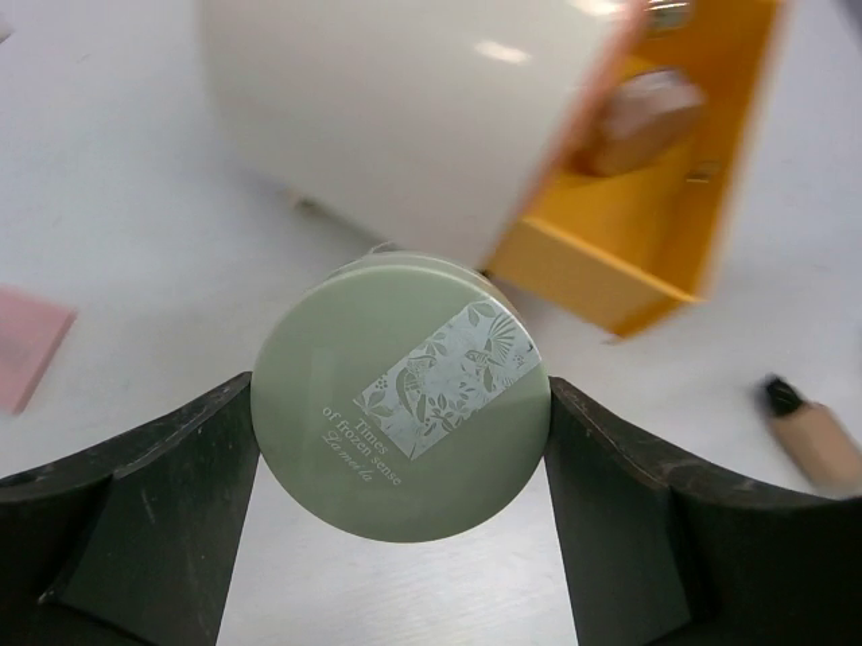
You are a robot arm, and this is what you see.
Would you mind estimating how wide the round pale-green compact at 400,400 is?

about 7.2 centimetres

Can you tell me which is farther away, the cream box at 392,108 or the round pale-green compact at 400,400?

the cream box

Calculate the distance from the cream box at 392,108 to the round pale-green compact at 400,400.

about 13.2 centimetres

